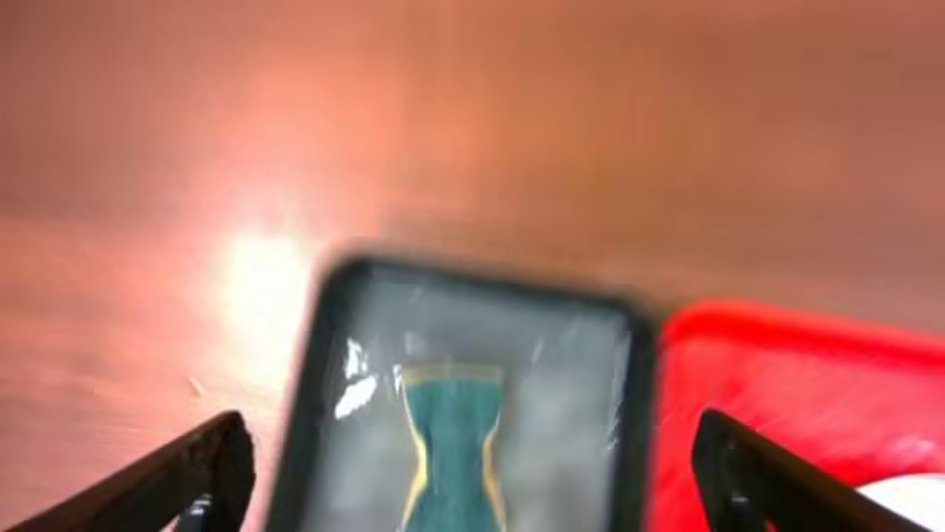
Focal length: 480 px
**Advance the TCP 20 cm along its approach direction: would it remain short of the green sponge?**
No

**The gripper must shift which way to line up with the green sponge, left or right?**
Left

